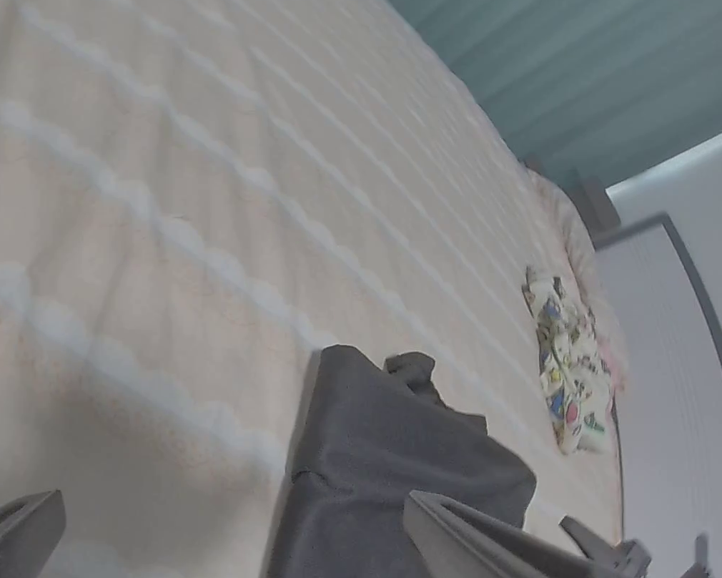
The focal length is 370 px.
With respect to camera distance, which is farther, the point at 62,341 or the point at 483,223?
the point at 483,223

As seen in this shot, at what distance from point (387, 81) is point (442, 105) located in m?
0.268

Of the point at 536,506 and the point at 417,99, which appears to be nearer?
the point at 536,506

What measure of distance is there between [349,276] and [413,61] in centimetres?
71.6

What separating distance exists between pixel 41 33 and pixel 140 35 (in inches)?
2.85

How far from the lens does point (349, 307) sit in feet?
0.842

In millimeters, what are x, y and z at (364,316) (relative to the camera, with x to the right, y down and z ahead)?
(3, 19, 266)

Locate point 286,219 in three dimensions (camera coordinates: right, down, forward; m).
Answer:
(-0.047, -0.046, 0.239)

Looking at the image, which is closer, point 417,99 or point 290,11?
point 290,11

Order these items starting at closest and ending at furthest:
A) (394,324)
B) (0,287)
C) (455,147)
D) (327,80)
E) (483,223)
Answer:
(0,287)
(394,324)
(327,80)
(483,223)
(455,147)

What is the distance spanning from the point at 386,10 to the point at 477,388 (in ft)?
3.202

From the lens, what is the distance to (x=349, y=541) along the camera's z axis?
164 millimetres

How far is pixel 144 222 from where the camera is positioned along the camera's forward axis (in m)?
0.155

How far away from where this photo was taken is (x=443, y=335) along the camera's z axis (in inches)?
13.98

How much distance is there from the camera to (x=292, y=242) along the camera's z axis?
0.771ft

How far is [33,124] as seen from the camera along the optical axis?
123mm

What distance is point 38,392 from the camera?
95mm

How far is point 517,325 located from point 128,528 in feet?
1.822

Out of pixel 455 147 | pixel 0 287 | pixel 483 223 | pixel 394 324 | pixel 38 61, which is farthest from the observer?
pixel 455 147

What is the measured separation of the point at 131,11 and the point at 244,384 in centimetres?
27.7

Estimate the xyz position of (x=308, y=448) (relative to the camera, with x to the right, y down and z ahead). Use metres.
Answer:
(-0.022, 0.077, 0.171)

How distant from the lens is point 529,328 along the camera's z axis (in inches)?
24.18

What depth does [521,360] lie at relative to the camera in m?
0.524
